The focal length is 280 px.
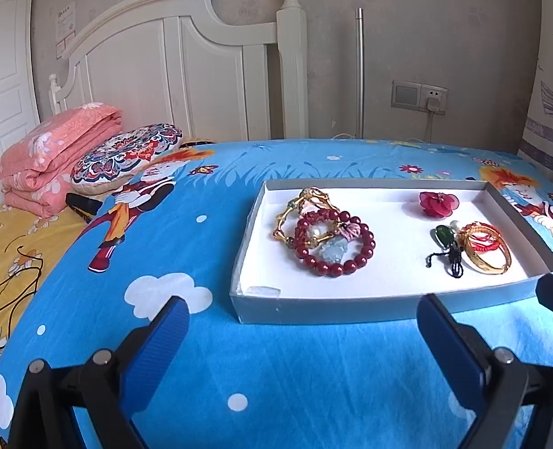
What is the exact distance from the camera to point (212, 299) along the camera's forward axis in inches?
8.46

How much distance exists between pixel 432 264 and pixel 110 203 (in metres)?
0.428

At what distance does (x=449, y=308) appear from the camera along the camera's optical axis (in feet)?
0.547

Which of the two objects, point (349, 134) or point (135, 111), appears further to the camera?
point (135, 111)

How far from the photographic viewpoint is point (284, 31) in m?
0.643

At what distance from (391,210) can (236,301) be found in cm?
20.0

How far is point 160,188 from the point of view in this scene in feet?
1.262

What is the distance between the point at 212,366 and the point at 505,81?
96.8cm

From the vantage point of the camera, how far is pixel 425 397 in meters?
0.126

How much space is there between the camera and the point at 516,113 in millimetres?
563

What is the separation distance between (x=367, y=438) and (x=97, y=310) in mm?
237

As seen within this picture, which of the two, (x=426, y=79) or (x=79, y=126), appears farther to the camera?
(x=79, y=126)

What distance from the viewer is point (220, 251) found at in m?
0.263

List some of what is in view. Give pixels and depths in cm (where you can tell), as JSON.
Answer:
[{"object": "red flower ornament", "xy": [437, 202], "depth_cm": 26.1}, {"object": "gold chain bracelet", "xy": [299, 205]}, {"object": "blue cartoon bedsheet", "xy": [285, 382], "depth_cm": 15.2}, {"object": "dark red bead bracelet", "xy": [334, 241]}, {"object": "red cord bracelet", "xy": [481, 236]}, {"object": "folded pink quilt", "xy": [53, 154]}]

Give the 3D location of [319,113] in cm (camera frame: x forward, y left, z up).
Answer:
(81.5, -13.2, 34.9)

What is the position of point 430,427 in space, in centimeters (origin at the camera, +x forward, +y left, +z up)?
(10.9, -8.6, -12.0)

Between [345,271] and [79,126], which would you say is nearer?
[345,271]

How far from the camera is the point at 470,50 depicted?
0.531 metres
